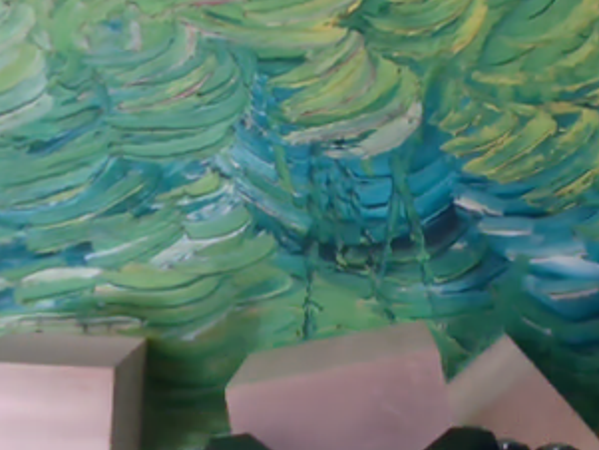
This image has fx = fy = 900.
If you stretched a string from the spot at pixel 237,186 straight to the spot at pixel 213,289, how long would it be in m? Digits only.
0.046
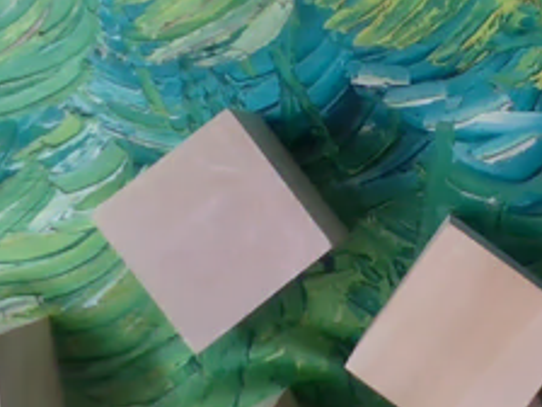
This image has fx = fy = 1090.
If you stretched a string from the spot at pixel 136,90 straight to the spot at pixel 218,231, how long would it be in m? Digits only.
0.088
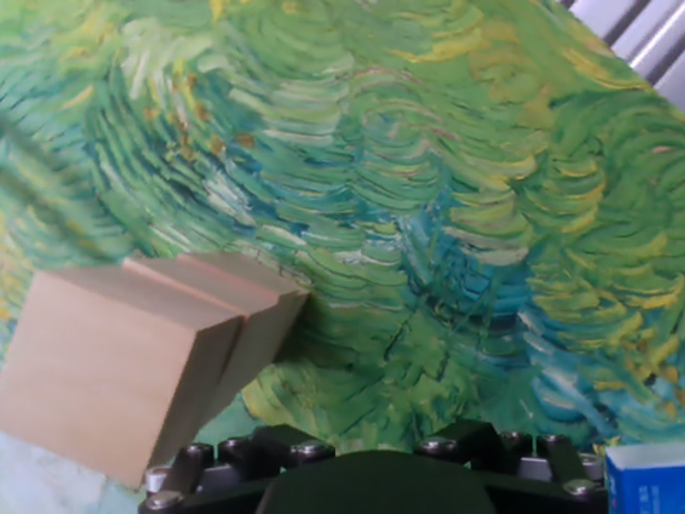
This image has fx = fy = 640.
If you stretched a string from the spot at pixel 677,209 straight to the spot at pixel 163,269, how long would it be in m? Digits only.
0.333
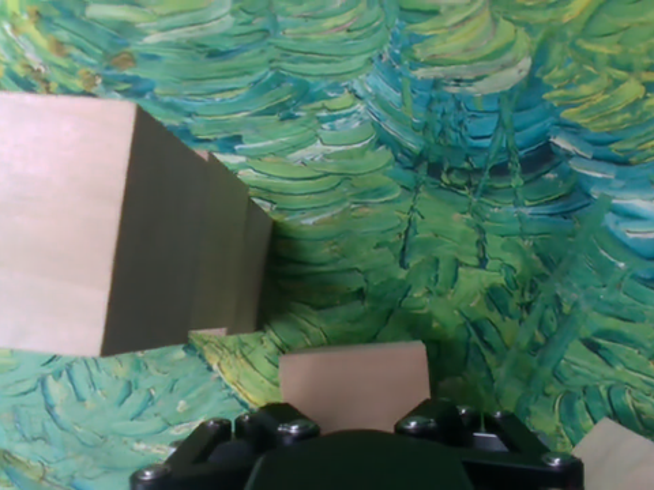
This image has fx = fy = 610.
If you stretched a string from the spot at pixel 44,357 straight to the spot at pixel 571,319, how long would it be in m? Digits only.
0.258
